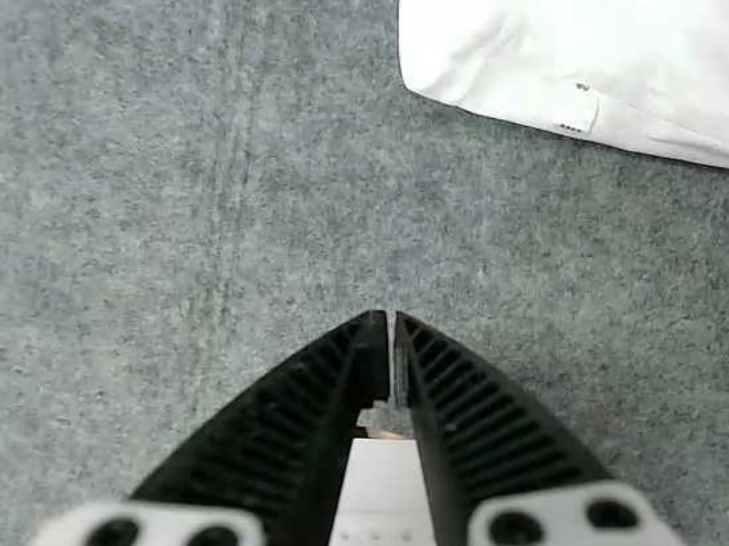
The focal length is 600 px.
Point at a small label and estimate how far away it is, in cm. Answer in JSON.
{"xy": [574, 119], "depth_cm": 21.5}
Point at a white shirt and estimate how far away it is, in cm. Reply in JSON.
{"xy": [638, 11], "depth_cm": 20.7}
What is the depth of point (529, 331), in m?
0.237
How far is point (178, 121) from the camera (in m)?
0.220
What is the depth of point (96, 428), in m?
0.245
